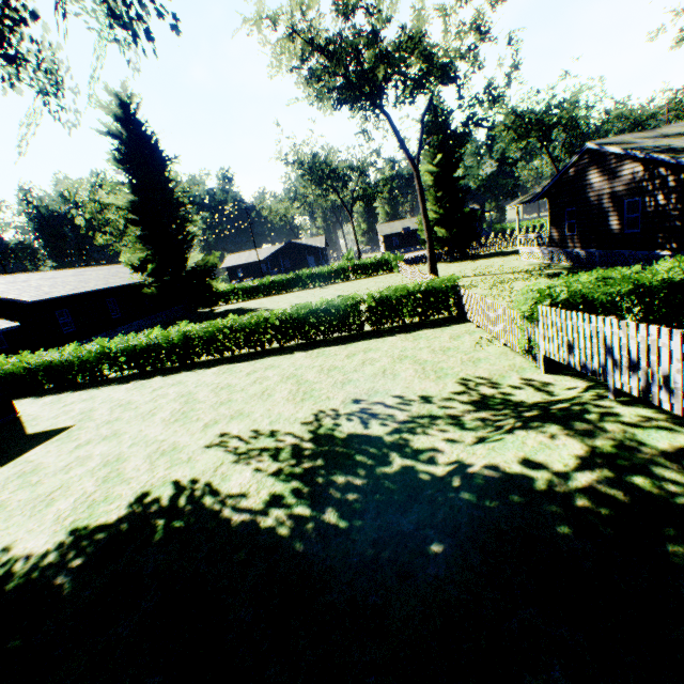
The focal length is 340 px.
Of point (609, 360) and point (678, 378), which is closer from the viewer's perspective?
point (678, 378)

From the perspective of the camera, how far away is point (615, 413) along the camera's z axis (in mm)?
5926

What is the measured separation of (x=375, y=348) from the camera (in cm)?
1345

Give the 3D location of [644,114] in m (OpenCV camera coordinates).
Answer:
(59.47, -44.58, 67.12)

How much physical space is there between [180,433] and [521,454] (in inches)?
334

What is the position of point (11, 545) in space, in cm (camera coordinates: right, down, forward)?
(-616, 379, 637)

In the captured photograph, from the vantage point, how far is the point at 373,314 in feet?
51.0

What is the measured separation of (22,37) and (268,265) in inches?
2102

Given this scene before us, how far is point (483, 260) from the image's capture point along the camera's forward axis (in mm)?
34000

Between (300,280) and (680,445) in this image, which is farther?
(300,280)

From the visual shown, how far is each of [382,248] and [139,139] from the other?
5445 cm

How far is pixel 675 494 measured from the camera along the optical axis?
409 centimetres

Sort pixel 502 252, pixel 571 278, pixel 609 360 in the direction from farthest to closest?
pixel 502 252
pixel 571 278
pixel 609 360

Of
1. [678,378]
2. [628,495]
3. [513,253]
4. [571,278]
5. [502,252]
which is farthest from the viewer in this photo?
[502,252]

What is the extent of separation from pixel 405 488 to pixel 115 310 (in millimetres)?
34224

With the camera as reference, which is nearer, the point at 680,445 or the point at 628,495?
the point at 628,495

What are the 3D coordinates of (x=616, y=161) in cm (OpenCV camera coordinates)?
(1374, -903, 1714)

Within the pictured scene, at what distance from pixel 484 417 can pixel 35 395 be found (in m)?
20.4

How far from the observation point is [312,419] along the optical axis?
883 cm

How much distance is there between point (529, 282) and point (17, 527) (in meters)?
22.7

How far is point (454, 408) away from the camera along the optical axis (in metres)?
7.97

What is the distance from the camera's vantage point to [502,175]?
75188 millimetres

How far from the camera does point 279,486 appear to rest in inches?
256
